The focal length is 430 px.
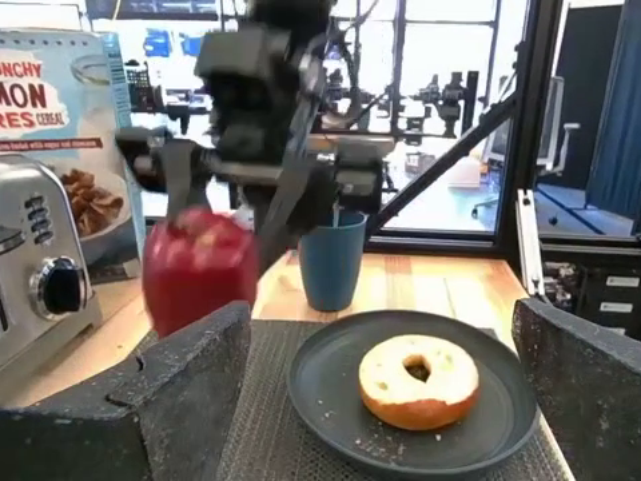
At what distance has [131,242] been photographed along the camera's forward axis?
0.549 m

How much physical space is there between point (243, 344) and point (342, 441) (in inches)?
9.40

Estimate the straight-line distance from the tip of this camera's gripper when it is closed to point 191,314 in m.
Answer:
0.131

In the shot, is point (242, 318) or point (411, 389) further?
point (411, 389)

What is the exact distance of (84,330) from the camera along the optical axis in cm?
44.7

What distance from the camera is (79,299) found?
39.3 centimetres

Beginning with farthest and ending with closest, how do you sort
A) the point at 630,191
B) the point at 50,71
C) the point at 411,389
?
the point at 630,191 → the point at 50,71 → the point at 411,389

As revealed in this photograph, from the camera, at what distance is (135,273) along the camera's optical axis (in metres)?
0.566

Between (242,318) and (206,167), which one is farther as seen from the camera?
(206,167)

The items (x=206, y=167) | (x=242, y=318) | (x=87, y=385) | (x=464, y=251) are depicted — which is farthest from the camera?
(x=464, y=251)

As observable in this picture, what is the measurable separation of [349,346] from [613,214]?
3.716 metres

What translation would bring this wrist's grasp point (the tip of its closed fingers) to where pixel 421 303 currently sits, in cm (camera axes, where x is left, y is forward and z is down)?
(-10.4, 39.8, 5.5)

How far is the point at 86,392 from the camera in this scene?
2.50 inches

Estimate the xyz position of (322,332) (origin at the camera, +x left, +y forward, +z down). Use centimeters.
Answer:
(-0.2, 39.9, 8.5)

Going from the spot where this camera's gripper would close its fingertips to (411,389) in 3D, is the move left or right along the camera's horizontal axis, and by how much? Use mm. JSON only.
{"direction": "right", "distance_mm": 52}

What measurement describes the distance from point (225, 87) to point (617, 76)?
399.1 centimetres

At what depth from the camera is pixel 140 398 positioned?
0.202ft

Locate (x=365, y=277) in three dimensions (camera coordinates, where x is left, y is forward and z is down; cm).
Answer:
(-6.1, 58.0, 4.9)

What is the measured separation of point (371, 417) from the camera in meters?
0.326

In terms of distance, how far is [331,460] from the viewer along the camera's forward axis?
29.6cm

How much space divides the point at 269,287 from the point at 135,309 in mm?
154

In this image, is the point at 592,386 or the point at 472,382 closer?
the point at 592,386

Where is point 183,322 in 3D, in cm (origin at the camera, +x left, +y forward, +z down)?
(6.6, 21.4, 4.0)

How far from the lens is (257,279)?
0.234 meters

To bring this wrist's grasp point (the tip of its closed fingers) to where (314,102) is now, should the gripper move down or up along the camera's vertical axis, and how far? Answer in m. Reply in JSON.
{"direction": "up", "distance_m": 0.112}

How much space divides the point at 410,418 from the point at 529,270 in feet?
1.094

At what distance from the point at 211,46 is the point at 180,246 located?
130 millimetres
